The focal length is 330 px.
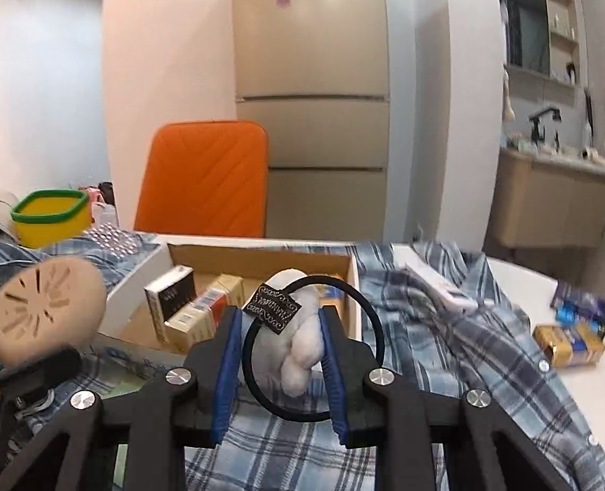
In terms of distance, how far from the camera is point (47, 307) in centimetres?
11.8

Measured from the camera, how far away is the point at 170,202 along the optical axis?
2.402ft

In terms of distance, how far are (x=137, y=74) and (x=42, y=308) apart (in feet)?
5.81

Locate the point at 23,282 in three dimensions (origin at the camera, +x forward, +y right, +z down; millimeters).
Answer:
(130, -154, 23)

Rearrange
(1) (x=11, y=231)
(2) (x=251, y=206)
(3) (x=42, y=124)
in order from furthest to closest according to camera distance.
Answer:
1. (3) (x=42, y=124)
2. (2) (x=251, y=206)
3. (1) (x=11, y=231)

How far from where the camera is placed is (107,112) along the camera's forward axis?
4.912ft

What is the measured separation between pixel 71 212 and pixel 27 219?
82mm

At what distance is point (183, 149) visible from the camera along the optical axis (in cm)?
69.8

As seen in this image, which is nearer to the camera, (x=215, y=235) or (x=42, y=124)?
(x=215, y=235)

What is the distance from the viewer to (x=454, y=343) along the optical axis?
278 millimetres

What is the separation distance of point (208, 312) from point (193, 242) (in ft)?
0.92

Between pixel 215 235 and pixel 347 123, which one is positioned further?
pixel 347 123

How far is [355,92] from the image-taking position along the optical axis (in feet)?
3.19

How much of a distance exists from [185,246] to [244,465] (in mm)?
285

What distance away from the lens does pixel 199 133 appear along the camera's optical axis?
0.68 meters

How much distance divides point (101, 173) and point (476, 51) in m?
3.49

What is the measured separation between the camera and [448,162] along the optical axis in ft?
3.67

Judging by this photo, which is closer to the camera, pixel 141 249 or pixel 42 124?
pixel 141 249

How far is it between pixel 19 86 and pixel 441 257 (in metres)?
3.17

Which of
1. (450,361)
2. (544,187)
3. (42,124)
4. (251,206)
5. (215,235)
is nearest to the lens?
(450,361)

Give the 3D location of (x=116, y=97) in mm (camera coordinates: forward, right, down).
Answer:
(1460, -1034, -824)

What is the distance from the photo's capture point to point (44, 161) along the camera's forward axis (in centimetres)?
220.8

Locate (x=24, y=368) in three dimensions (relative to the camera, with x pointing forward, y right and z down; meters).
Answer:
(0.092, -0.115, 0.054)
